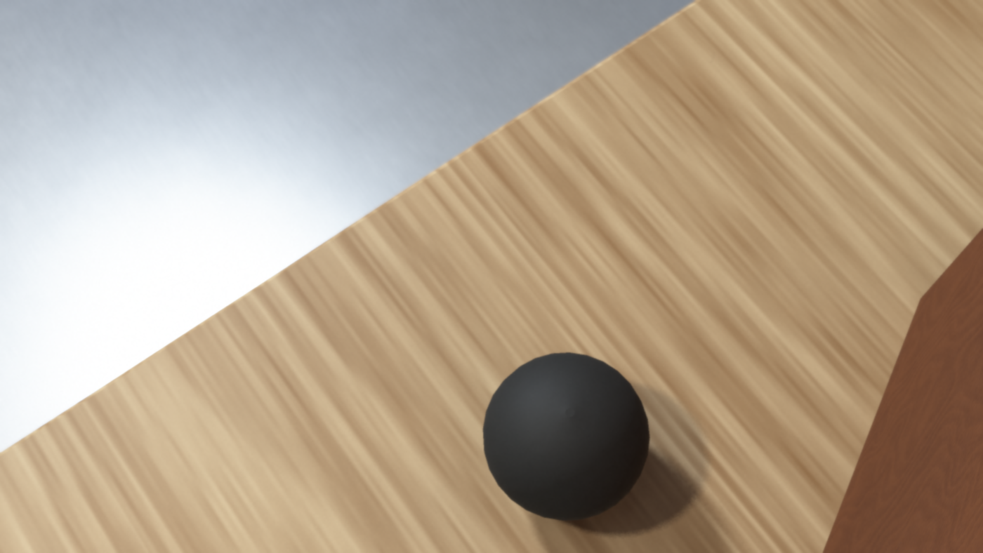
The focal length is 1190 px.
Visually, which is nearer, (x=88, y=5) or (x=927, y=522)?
(x=927, y=522)

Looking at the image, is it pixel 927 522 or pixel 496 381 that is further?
pixel 496 381

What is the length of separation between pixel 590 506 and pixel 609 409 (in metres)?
0.025

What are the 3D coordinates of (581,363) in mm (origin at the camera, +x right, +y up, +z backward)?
(22, -22, -298)

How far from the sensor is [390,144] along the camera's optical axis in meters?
1.173

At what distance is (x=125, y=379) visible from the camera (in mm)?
336

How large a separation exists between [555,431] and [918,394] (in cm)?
8.7

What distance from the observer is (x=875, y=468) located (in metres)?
0.296

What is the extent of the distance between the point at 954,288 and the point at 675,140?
99 millimetres

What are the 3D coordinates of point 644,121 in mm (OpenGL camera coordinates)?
(47, 48, -366)

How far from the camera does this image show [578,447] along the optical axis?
285mm

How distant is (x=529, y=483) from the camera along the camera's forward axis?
290 millimetres

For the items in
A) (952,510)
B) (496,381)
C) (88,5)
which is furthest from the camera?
(88,5)

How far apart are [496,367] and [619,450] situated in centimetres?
5.8

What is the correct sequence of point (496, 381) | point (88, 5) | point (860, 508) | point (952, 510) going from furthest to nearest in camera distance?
point (88, 5) > point (496, 381) > point (860, 508) > point (952, 510)

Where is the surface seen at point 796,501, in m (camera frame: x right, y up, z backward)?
(0.082, -0.061, -0.321)

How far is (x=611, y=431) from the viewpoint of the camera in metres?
0.287

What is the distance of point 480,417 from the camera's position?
13.01 inches

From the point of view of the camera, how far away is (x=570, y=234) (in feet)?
1.154

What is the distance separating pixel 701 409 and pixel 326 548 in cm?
10.9

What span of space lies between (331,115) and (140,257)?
23.1 centimetres

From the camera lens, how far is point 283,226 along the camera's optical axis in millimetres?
1139

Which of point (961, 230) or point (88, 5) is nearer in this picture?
point (961, 230)
